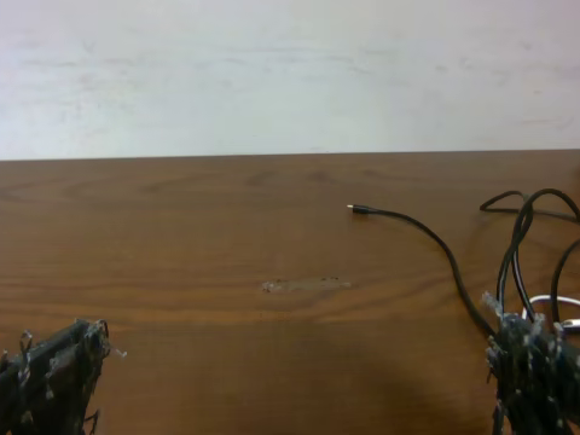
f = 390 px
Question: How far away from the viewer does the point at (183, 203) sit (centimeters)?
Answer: Close to 49.0 cm.

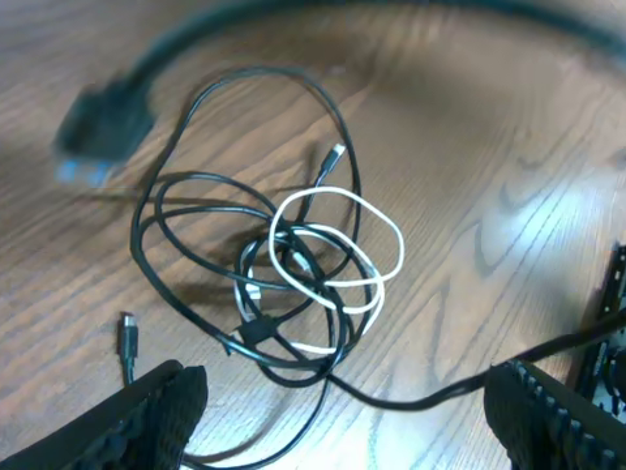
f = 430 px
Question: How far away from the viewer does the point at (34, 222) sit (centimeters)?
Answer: Close to 28.8 cm.

